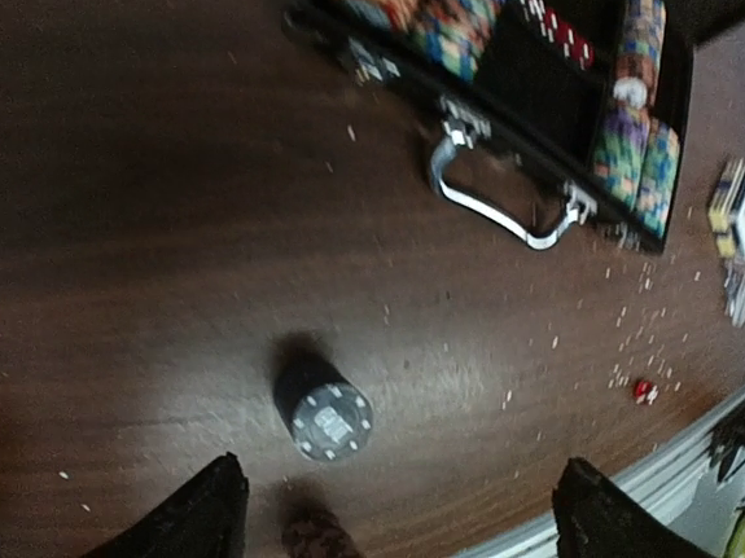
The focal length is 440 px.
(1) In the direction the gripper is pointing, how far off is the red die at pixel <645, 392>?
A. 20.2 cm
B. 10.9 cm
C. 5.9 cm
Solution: A
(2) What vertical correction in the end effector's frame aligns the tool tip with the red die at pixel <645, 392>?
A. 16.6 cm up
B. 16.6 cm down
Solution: B
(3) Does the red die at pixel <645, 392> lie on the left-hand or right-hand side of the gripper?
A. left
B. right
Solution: B
